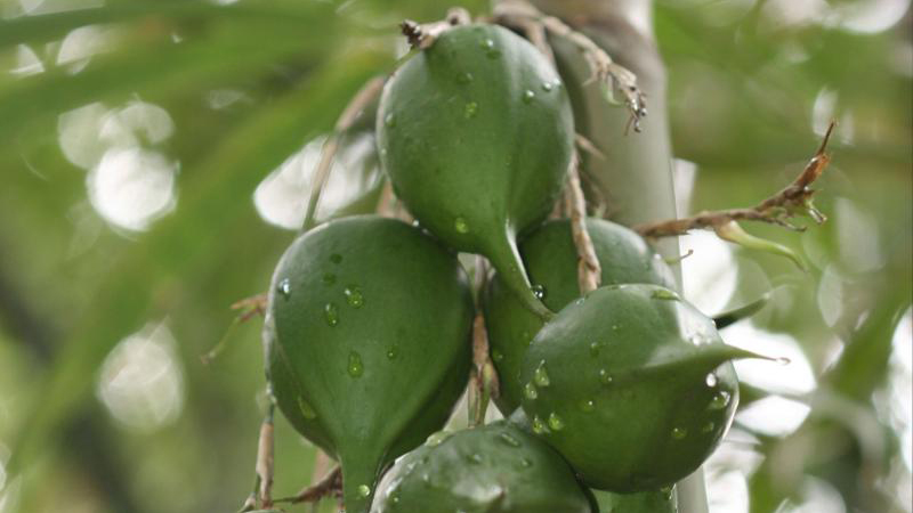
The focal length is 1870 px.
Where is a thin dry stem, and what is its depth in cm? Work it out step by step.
Position in the image: (760, 211)
Edge pixels: (646, 236), (829, 161)
Span in the image = √((829 − 646)² + (236 − 161)²) = 198 px
True span ≈ 4.2 cm
Distance from the camera = focal length × true span / span in the image = 1870 × 4.2 / 198 = 39.7 cm
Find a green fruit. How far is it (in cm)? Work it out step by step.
Position in the image: (477, 141)
Edge pixels: (459, 27), (523, 303)
Span in the image = √((523 − 459)² + (303 − 27)²) = 283 px
True span ≈ 6.1 cm
Distance from the camera = focal length × true span / span in the image = 1870 × 6.1 / 283 = 40.3 cm
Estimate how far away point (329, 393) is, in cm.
38.2
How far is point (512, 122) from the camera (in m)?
0.401
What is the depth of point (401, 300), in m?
0.389
